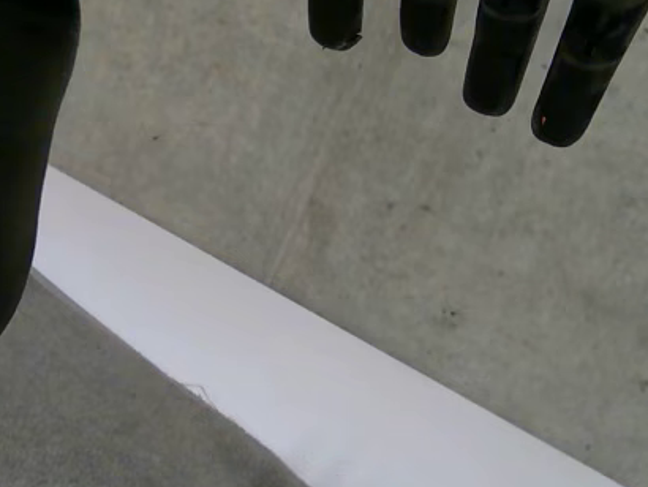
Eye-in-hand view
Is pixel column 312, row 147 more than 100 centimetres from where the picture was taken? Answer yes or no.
No.

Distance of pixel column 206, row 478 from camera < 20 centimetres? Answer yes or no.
No.

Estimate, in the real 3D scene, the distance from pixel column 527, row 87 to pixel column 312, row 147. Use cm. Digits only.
23.7

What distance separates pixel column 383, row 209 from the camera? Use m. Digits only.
0.696

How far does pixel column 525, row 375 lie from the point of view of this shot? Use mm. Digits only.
664

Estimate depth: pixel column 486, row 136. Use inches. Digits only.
25.5

